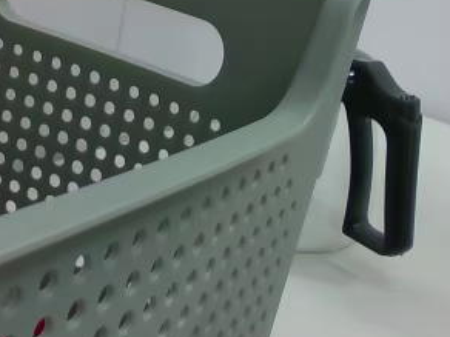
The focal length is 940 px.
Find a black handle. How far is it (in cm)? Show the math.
Location: (372, 94)
Endpoints: (382, 63), (382, 254)
Apparent span = 254 - 63 = 191 px
Actual span: about 10.6 cm
Distance from the camera = focal length * actual span / apparent span = 940 * 10.6 / 191 = 52.2 cm
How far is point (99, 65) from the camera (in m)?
0.394
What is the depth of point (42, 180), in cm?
41.6
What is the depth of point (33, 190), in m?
0.420
